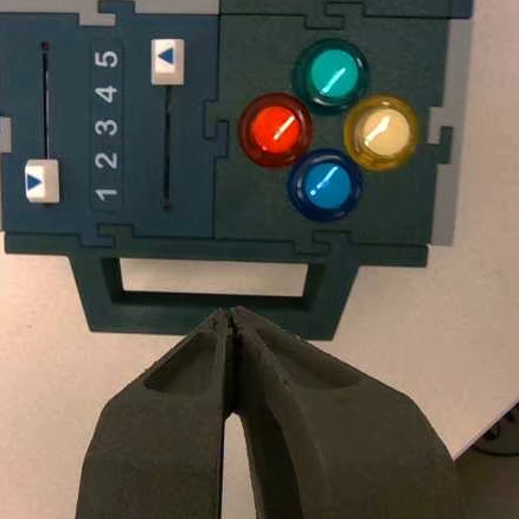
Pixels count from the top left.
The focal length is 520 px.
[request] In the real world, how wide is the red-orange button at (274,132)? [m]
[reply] 0.033 m
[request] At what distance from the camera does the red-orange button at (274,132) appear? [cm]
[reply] 22.5 cm
